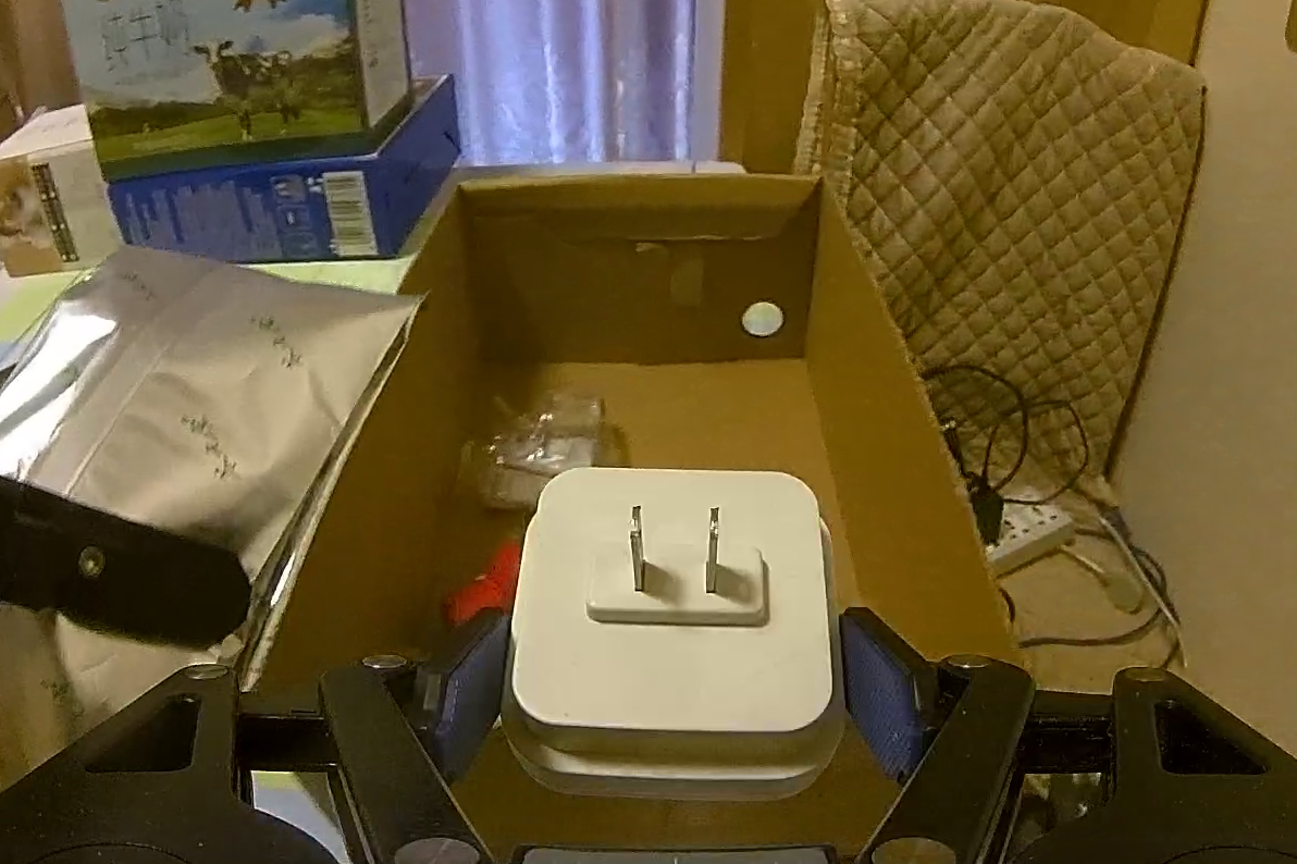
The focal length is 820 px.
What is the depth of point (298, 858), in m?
0.054
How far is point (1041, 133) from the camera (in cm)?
69.0
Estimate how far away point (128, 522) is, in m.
0.117
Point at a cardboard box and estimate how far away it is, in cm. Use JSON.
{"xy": [261, 26], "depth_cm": 50.4}
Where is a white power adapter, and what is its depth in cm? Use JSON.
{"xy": [672, 661], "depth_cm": 12.2}
